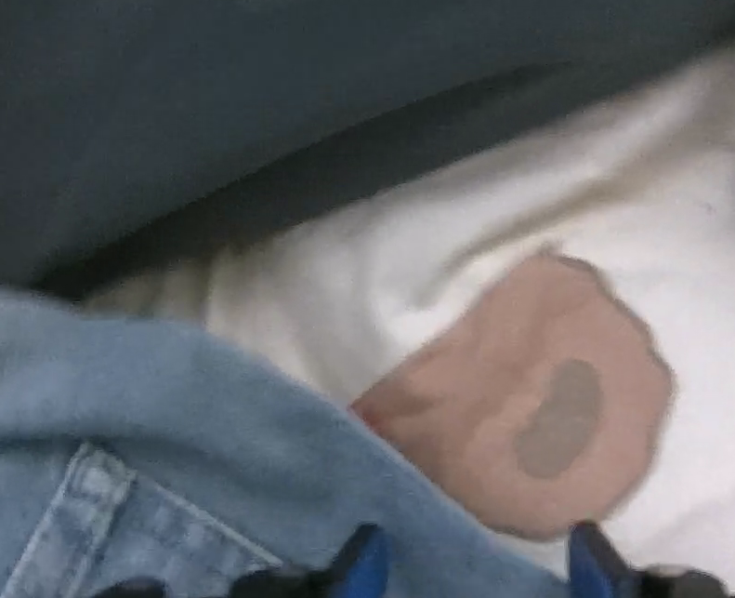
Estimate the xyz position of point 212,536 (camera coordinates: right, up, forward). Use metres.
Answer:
(-0.034, -0.049, 0.138)

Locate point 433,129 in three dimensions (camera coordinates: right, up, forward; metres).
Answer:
(0.016, 0.043, 0.171)

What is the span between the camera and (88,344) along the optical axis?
13.8 centimetres

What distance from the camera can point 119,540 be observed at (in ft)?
0.456

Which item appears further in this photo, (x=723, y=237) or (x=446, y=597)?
(x=723, y=237)

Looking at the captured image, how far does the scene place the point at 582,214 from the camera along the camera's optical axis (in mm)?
186

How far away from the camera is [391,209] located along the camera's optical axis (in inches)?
7.31

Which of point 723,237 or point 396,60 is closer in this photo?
point 396,60

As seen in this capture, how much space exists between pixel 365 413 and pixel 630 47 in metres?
0.117

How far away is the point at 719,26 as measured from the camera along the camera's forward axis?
168 mm

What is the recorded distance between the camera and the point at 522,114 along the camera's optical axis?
0.571ft

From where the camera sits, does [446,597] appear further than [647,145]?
No

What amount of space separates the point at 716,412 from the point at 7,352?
17.6cm

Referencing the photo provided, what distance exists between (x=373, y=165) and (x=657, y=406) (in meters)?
0.097

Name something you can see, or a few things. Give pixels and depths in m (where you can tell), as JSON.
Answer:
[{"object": "light blue denim garment", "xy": [156, 448]}, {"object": "dark grey-blue garment", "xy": [203, 2], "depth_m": 0.120}]

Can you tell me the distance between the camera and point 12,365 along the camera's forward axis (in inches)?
5.51

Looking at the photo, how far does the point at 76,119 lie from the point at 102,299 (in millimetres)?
68

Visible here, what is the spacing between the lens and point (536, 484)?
0.158 metres
